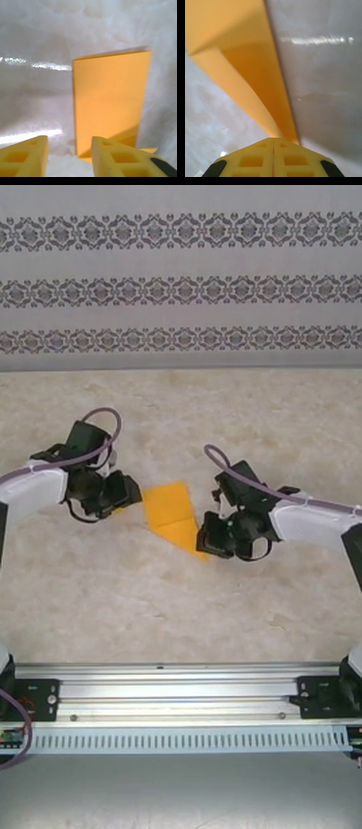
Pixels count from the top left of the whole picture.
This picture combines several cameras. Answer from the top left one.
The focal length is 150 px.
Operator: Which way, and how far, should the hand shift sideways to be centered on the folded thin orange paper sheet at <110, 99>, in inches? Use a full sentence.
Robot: The side-to-side move that centers the gripper on the folded thin orange paper sheet at <110, 99> is 1.6 inches to the right.
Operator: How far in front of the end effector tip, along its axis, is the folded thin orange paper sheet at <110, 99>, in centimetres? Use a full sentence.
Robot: The approach depth from the fingertips to the folded thin orange paper sheet at <110, 99> is about 5.8 centimetres.
